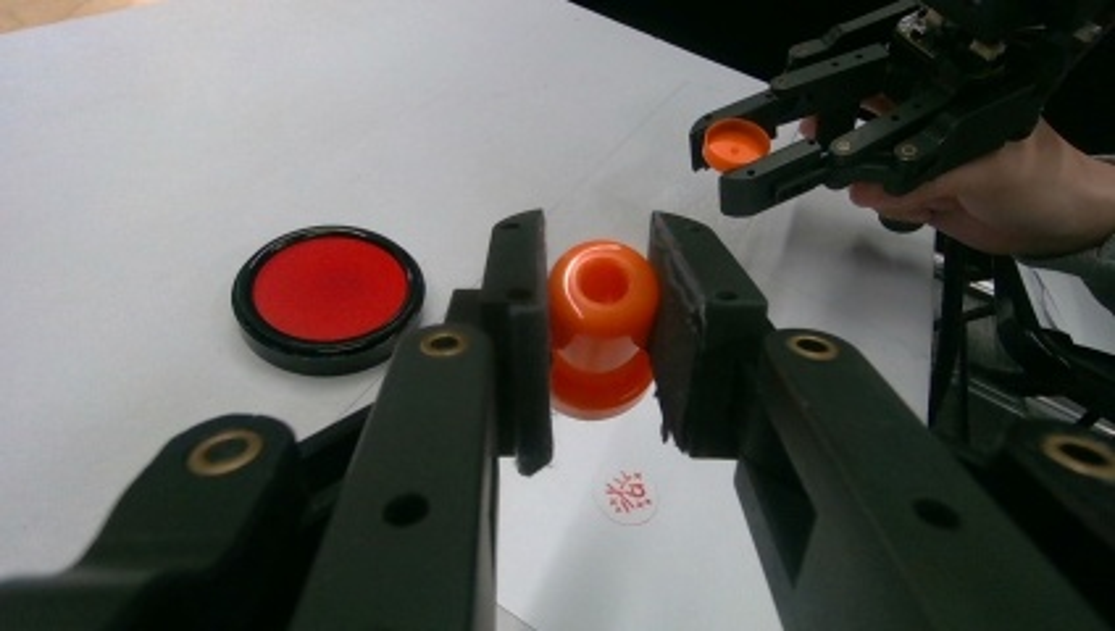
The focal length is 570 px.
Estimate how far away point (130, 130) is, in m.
0.27
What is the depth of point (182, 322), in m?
0.21
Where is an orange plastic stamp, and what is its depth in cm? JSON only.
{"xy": [600, 274], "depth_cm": 9.9}
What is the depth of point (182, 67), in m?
0.32
